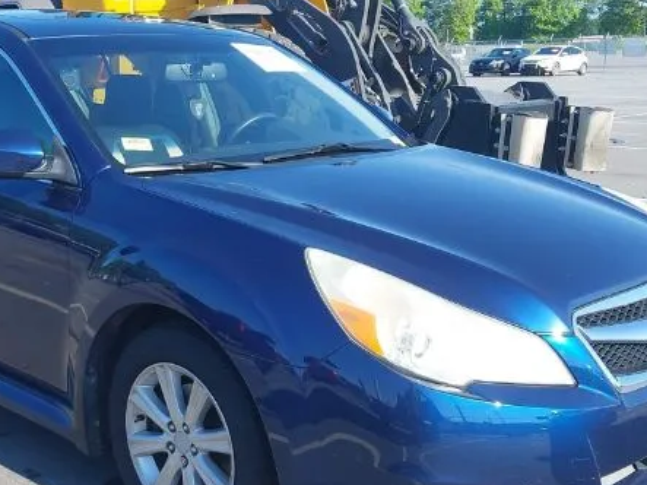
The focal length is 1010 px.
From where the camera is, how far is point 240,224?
3.06 meters

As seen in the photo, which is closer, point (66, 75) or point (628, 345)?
point (628, 345)

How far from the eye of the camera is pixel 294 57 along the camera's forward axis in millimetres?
4820

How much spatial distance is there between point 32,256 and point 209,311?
0.97 meters

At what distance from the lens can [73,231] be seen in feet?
11.2

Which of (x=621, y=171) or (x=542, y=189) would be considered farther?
(x=621, y=171)

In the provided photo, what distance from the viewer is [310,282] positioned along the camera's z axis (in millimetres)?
2845

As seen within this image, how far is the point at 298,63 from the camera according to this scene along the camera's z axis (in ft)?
15.6

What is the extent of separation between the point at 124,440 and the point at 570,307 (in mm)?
1504

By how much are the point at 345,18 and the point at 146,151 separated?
6685mm

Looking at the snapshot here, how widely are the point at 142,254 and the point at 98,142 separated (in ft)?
1.99

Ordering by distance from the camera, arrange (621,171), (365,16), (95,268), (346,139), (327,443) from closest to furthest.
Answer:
(327,443)
(95,268)
(346,139)
(365,16)
(621,171)

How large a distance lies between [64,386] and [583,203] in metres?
1.96

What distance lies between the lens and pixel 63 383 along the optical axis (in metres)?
3.51

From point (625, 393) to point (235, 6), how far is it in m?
7.21

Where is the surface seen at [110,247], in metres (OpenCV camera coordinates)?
(-0.70, 0.02, 3.28)

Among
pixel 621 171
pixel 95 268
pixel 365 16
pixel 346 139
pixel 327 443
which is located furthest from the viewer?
pixel 621 171

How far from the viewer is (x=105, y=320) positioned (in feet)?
10.8

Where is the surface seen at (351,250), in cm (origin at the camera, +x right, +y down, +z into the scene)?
(8, 2, 293)

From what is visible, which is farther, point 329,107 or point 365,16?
point 365,16

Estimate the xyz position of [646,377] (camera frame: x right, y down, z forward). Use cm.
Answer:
(91, 38, 298)

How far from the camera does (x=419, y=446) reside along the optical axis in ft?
8.69

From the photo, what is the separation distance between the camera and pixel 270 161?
379 cm
